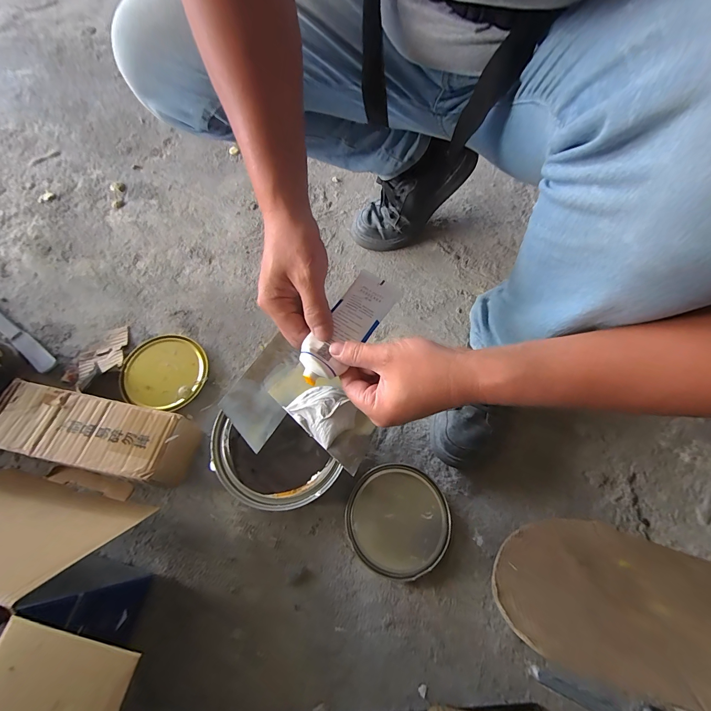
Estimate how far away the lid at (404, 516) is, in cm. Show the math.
Opposite edges: (399, 464), (400, 580)
Real span ≈ 17.3 cm
Span in pixels = √((400 − 399)² + (580 − 464)²) = 116 px
Focal length ≈ 330 px
Depth = focal length × real span / span in pixels = 330 × 17.3 / 116 = 49.2 cm
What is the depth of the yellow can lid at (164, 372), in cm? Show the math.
Opposite edges: (120, 372), (208, 372)
Real span ≈ 15.3 cm
Span in pixels = 208 − 120 = 88 px
Depth = focal length × real span / span in pixels = 330 × 15.3 / 88 = 57.4 cm
